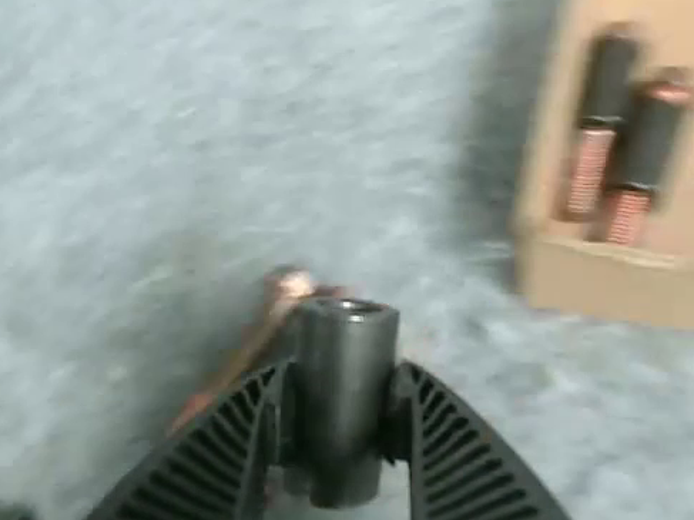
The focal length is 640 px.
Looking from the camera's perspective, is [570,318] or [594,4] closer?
[570,318]

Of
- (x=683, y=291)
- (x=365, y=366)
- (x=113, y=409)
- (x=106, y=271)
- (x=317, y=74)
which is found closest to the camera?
(x=365, y=366)

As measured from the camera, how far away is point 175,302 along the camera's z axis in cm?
22.9

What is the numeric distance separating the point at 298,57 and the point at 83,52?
110 mm

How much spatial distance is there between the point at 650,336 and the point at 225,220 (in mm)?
150

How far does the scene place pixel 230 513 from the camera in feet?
0.295

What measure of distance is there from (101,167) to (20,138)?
49 millimetres

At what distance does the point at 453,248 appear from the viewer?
0.213 m

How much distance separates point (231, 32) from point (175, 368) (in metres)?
0.159

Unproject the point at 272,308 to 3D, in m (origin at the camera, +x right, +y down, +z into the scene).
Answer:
(-0.024, 0.016, 0.208)

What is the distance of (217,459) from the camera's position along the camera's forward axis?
96 mm

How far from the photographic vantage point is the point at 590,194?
7.87 inches

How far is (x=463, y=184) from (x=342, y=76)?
76 millimetres

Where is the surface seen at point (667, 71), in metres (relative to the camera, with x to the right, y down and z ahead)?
(0.104, -0.061, 0.206)

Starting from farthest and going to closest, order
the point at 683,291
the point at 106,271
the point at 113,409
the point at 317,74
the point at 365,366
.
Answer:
the point at 317,74, the point at 106,271, the point at 113,409, the point at 683,291, the point at 365,366

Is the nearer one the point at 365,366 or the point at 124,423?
the point at 365,366

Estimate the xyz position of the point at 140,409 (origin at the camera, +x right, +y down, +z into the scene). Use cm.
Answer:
(-6.7, 4.9, 21.2)

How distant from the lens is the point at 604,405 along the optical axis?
0.585ft

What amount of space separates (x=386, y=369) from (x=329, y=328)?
0.014 m

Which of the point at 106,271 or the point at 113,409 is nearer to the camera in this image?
the point at 113,409

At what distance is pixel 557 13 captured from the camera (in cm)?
25.4

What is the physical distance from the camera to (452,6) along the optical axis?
0.881 feet

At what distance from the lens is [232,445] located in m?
0.100
